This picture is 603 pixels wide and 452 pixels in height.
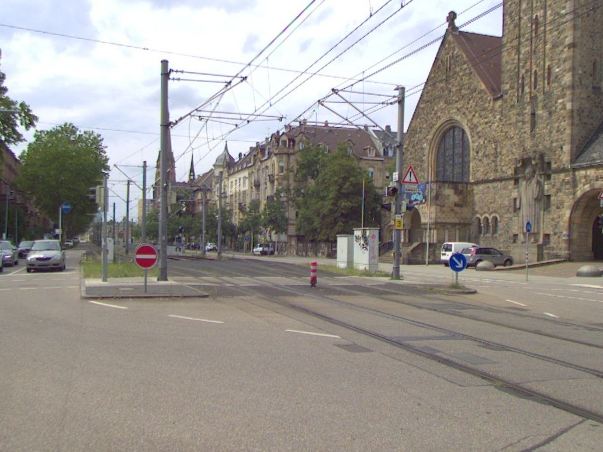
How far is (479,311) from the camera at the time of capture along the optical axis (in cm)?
1281

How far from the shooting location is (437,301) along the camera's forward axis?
15.0 metres

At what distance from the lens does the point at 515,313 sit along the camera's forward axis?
41.4 feet

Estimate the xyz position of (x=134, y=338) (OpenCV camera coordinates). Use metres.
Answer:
(-2.54, 1.64, 8.57)

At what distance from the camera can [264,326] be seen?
991 cm

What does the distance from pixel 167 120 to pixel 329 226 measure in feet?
142

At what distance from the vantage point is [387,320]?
1087cm

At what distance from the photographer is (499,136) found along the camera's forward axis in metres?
48.4

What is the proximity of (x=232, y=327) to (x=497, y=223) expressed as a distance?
140 feet

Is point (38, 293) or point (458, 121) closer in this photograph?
point (38, 293)

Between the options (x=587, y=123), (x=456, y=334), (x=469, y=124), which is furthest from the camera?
(x=469, y=124)

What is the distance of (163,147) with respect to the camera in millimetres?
19870

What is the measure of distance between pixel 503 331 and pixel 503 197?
40.1 m

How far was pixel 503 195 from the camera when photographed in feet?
157

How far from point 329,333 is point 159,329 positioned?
2.85m

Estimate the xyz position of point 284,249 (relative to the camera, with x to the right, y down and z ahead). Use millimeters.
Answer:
(-2299, 2897, 75832)

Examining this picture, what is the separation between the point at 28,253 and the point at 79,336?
19.4 meters

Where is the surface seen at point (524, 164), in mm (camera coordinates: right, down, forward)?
(16650, -4395, 45266)

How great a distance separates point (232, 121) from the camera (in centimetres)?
2146

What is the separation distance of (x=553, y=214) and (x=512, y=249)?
4.69m

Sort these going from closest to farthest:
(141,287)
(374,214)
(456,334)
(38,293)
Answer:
(456,334) < (38,293) < (141,287) < (374,214)

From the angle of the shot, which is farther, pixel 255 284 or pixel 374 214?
pixel 374 214

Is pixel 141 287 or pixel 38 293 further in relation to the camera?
pixel 141 287
